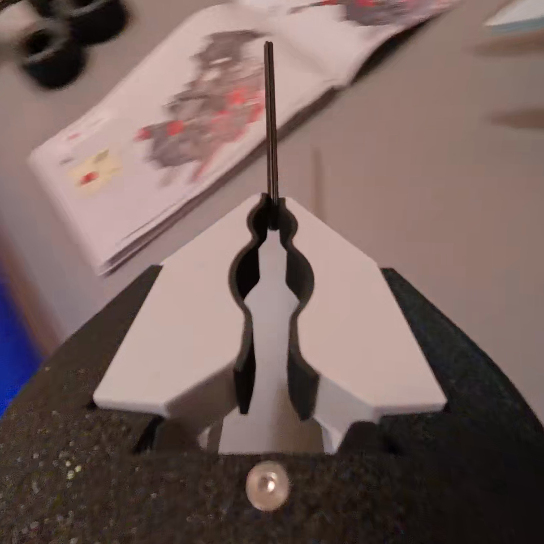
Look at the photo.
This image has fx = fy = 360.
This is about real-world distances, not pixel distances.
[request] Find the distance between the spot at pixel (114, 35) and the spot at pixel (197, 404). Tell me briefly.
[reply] roughly 0.345 m
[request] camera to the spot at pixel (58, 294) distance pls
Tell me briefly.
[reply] The depth is 0.227 m.
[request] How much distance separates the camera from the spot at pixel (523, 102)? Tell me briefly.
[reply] Close to 0.213 m.
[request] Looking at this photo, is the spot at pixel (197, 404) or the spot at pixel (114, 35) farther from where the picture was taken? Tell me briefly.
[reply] The spot at pixel (114, 35) is the farther one.
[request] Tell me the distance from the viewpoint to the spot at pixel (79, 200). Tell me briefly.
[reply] Around 0.243 m.
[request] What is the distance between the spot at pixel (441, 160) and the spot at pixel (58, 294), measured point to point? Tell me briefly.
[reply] Estimated: 0.249 m.
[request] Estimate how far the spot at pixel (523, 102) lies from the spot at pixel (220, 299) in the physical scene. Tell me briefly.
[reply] About 0.236 m, straight-line.
